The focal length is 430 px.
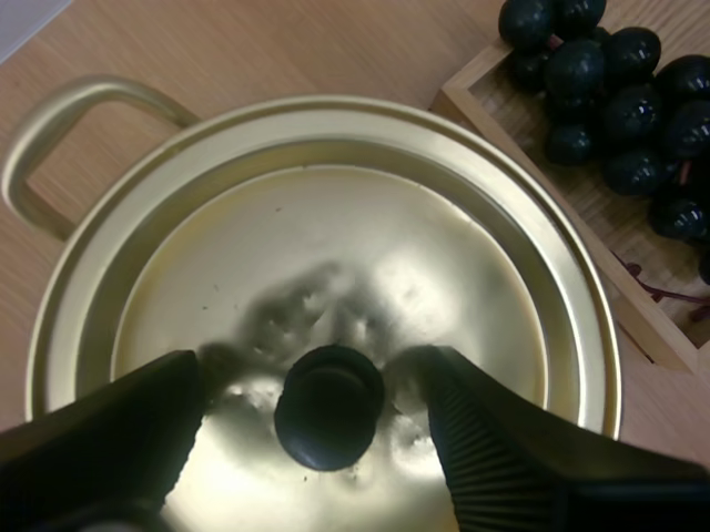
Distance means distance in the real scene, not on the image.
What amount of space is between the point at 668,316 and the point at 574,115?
0.103m

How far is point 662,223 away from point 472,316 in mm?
101

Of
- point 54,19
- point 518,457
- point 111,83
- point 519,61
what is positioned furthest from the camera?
point 54,19

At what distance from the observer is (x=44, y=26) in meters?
0.198

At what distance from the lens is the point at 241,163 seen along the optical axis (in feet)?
0.416

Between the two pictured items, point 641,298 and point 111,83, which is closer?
point 111,83

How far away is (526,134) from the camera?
0.637 ft

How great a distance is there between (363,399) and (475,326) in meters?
0.046

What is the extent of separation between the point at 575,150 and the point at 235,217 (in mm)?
132

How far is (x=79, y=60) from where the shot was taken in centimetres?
19.8

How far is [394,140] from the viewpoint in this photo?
5.01 inches

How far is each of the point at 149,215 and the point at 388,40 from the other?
0.462 ft

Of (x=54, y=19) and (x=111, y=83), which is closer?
(x=111, y=83)

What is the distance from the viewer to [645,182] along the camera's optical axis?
0.160m

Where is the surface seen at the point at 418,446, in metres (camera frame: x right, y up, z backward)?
(0.016, -0.053, -0.125)

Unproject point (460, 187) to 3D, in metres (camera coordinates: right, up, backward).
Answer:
(0.030, 0.023, -0.130)

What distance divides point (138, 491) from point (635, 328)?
0.200 metres

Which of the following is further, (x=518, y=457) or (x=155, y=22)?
(x=155, y=22)

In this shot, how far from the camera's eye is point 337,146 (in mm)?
129

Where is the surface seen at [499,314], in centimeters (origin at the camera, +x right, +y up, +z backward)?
(4.1, -1.5, -13.1)

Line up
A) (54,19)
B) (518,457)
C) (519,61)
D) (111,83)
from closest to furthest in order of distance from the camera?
(518,457), (111,83), (519,61), (54,19)

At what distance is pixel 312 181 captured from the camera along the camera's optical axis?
0.132 metres

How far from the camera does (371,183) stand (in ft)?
0.436
